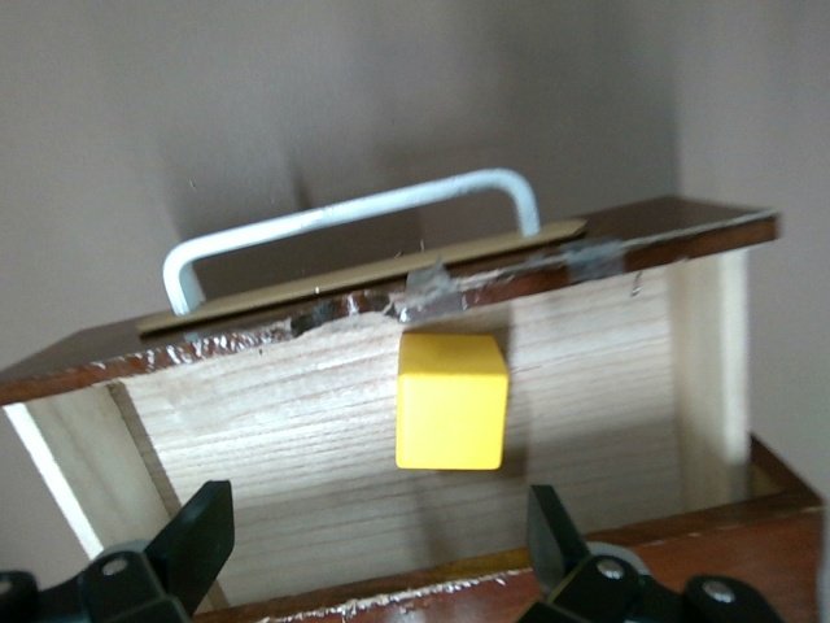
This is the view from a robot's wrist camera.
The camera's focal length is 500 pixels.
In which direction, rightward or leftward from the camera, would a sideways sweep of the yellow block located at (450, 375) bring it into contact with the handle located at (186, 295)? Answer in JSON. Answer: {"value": "leftward"}
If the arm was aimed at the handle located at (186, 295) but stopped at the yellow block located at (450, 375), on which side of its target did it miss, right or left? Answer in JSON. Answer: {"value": "right"}
